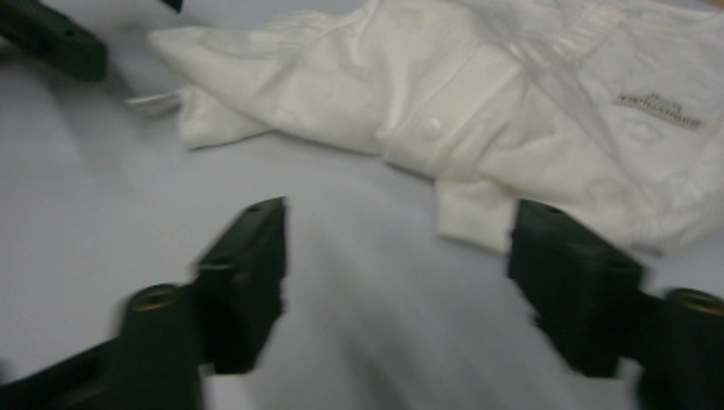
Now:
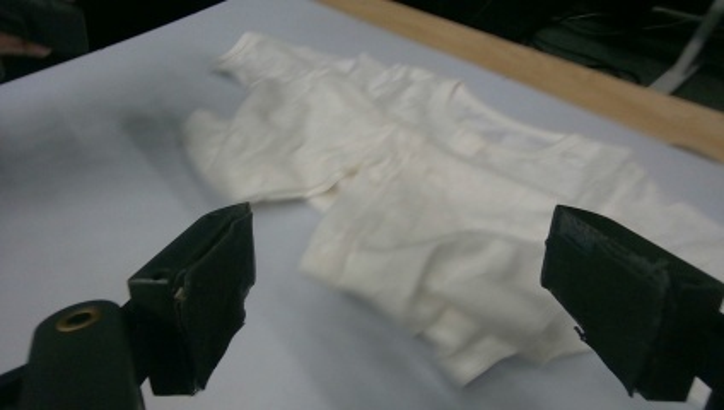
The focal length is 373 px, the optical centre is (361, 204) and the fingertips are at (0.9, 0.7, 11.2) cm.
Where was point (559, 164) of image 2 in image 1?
[716, 39]
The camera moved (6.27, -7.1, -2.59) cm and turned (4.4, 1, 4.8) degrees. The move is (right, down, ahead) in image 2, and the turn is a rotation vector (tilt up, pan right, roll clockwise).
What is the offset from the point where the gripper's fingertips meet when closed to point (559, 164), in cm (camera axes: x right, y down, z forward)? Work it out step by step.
Match in image 1: (716, 39)
Lens distortion: small
Corrected for the turn = (716, 39) rotated by (-4.4, -1, -4.8) degrees = (680, 47)
Shift in x = 680 - 559 = 121 px
Pixels from centre = 680 - 361 = 319 px
Depth = (focal length × move right - pixels from centre × move ahead) / shift = (373 × 6.27 - 319 × (-2.59)) / 121 = (2338.71 - (-826.21)) / 121 = 3164.92 / 121 = 26.2 cm
Right of the camera = (x - centre x) × depth / focal length = (559 - 361) × 26.2 / 373 = 13.9 cm
Down from the camera = (y - centre y) × depth / focal length = (164 - 204) × 26.2 / 373 = -2.8 cm
From the fingertips = (right, down, depth) - fingertips = (13.9, -2.8, 26.2) - (0.9, 0.7, 11.2) = (13.0, -3.5, 15.0) cm
If I closed now, would that point be between the fingertips? no
